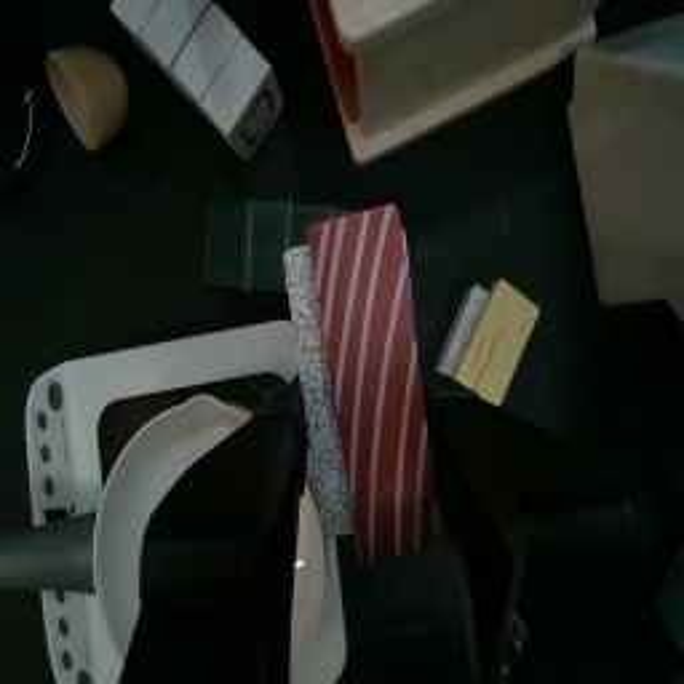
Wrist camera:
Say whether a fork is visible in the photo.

No, no fork is visible.

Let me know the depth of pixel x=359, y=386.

11.9 centimetres

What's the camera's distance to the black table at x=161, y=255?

32.3 centimetres

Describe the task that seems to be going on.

The gripper seems to be picking up or moving a red, white-striped toy food piece that looks like sushi.

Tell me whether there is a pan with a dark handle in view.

Yes, a pale pan with a dark handle is in view.

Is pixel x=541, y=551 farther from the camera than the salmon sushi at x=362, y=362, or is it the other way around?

The salmon sushi at x=362, y=362

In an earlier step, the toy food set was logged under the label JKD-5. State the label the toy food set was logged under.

The toy food set was logged under the label JKD-5.

